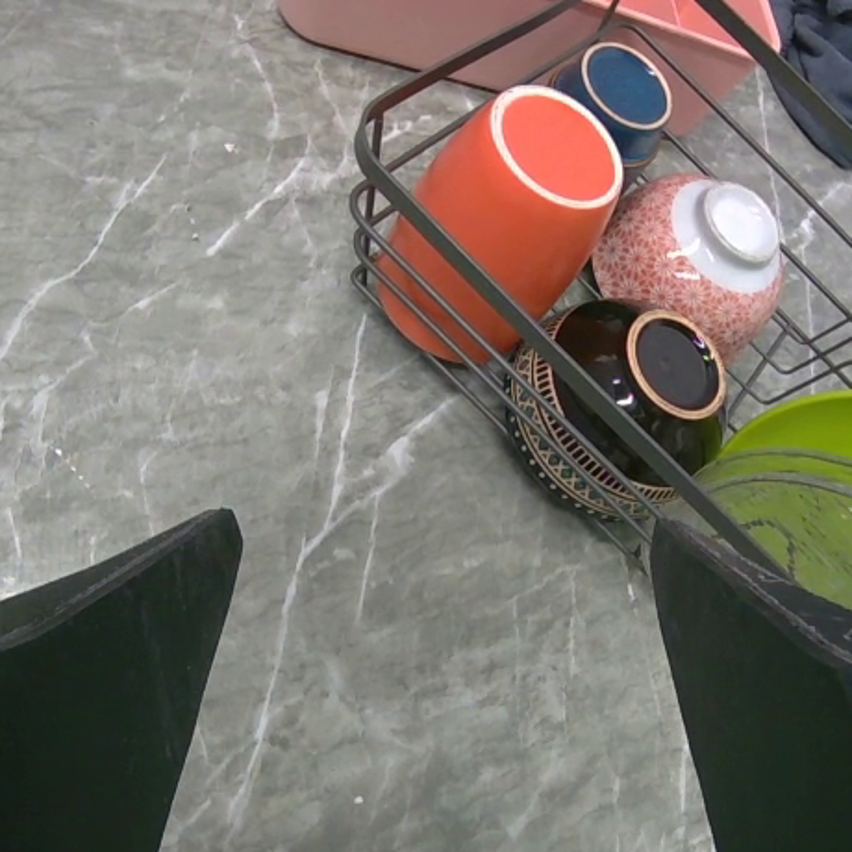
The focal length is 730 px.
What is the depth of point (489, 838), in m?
0.300
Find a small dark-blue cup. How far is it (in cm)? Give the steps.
Location: (612, 80)
Endpoints: (584, 54), (661, 137)
Apparent span = √((661 - 584)² + (137 - 54)²) = 113 px
Actual span ≈ 5.3 cm
Distance = focal length · actual span / apparent span = 730 · 5.3 / 113 = 34.2 cm
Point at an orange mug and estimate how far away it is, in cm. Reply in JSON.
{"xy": [525, 182], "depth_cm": 25.9}
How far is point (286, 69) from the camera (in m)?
0.401
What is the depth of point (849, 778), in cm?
7.2
